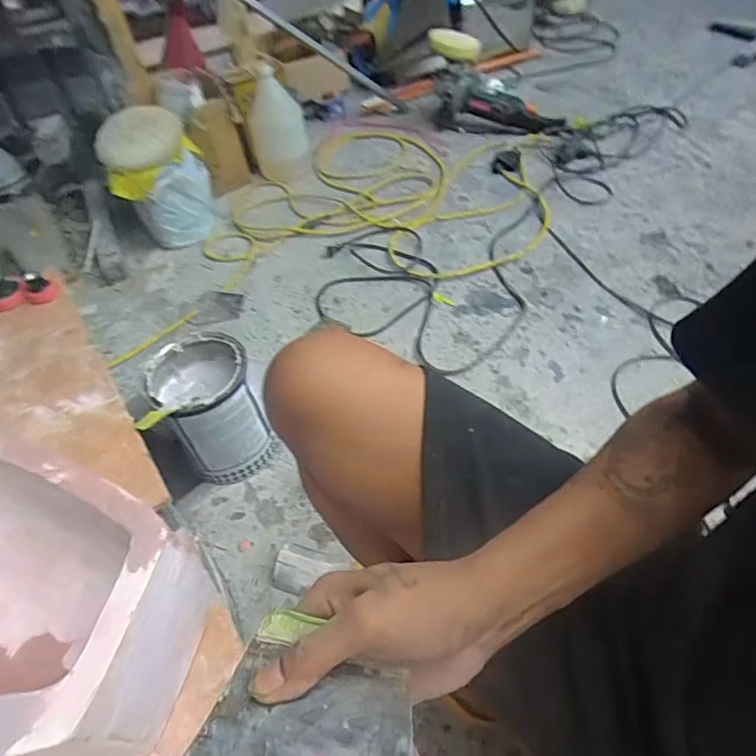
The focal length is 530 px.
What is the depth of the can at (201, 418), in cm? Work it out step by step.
Endpoints: (183, 339), (230, 484)
Physical span ≈ 24.8 cm
Apparent span = √((230 - 183)² + (484 - 339)²) = 152 px
Distance = focal length · physical span / apparent span = 530 · 24.8 / 152 = 86.5 cm
